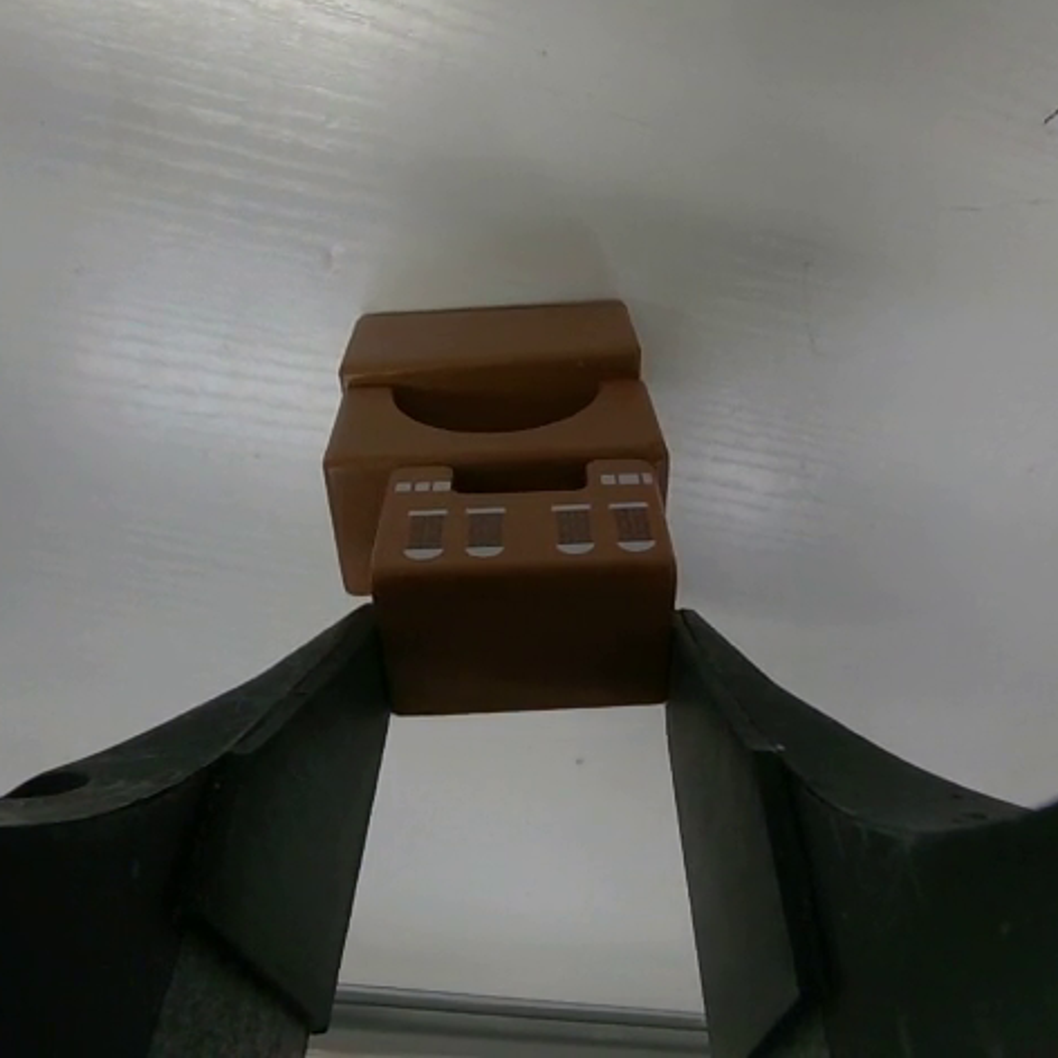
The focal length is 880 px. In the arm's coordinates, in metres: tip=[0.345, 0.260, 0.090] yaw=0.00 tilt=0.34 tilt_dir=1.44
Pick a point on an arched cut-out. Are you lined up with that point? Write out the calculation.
Arched cut-out: pixel (494, 420)
Where the gripper would land: (525, 626)
Offset right in the picture ≈ -0.006 m
Offset up in the picture ≈ 0.020 m
Picture right, in the arm's axes = (cos(yaw), sin(yaw)) = (cos(0.00), sin(0.00)) = (1.000, 0.000)
Picture up, in the arm's axes = (-sin(yaw), cos(yaw)) = (0.000, 1.000)
Move = offset right · picture right + offset up · picture up = -0.006 · (1.000, 0.000) + 0.020 · (0.000, 1.000) = (-0.006, 0.020) m
Target = tip + move = (0.345, 0.260) + (-0.006, 0.020) = (0.339, 0.280) m
Length of the move = √((-0.006)² + 0.020²) = 0.021 m
Lined up (within 0.02 m)? 0.021 ≥ 0.02, so no
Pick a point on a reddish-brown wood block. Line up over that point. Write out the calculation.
Reddish-brown wood block: pixel (523, 592)
Where the gripper would land: (525, 626)
Offset right in the picture ≈ 0.000 m
Offset up in the picture ≈ 0.016 m
Picture right, in the arm's axes = (cos(yaw), sin(yaw)) = (cos(0.00), sin(0.00)) = (1.000, 0.000)
Picture up, in the arm's axes = (-sin(yaw), cos(yaw)) = (0.000, 1.000)
Move = offset right · picture right + offset up · picture up = 0.000 · (1.000, 0.000) + 0.016 · (0.000, 1.000) = (0.000, 0.016) m
Target = tip + move = (0.345, 0.260) + (0.000, 0.016) = (0.345, 0.276) m
Length of the move = √(0.000² + 0.016²) = 0.016 m
Lined up to begin with (within 0.02 m)? 0.016 < 0.02, so yes
